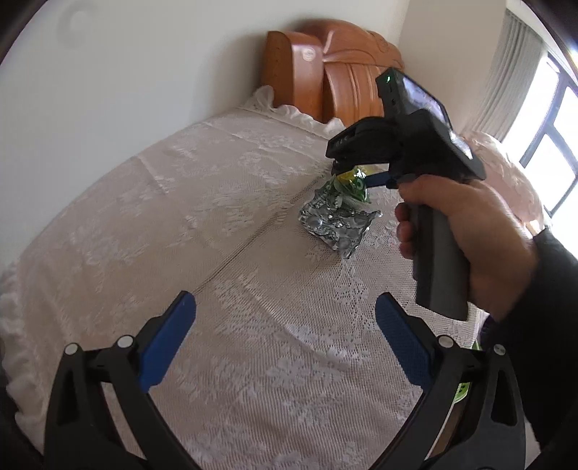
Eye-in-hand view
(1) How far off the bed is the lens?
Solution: 19.2 centimeters
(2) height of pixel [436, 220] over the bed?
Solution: 11.5 centimeters
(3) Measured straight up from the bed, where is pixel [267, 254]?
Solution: 0.0 centimeters
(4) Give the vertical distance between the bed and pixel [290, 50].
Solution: 14.7 centimeters
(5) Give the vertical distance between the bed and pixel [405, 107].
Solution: 15.8 centimeters
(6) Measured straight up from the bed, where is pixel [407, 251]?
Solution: 7.8 centimeters
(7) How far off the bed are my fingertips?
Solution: 6.8 centimeters
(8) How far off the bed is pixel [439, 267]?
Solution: 10.4 centimeters
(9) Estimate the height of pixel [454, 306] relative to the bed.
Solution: 10.2 centimeters
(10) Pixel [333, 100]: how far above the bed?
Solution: 1.6 centimeters
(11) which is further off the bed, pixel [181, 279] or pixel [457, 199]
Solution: pixel [457, 199]
